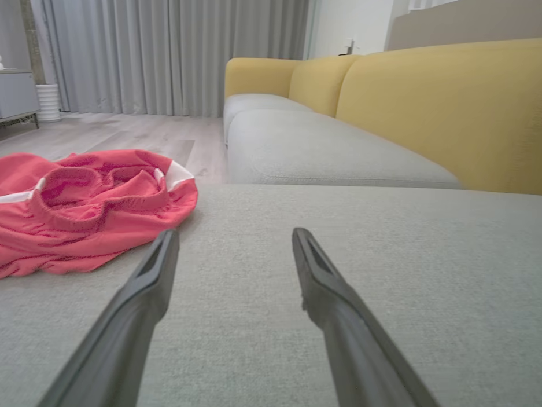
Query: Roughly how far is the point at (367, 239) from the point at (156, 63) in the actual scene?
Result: Looks like 3.79m.
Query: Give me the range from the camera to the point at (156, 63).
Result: The camera is 3.34m from the point at (156, 63).
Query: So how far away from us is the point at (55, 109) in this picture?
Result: I'd estimate 2.67m.
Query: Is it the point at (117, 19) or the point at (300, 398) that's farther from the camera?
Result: The point at (117, 19), I'd say.
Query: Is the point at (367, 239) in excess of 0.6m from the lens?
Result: no
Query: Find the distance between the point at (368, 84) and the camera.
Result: It's roughly 1.38m from the lens.
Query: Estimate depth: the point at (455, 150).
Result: 0.85m, roughly.
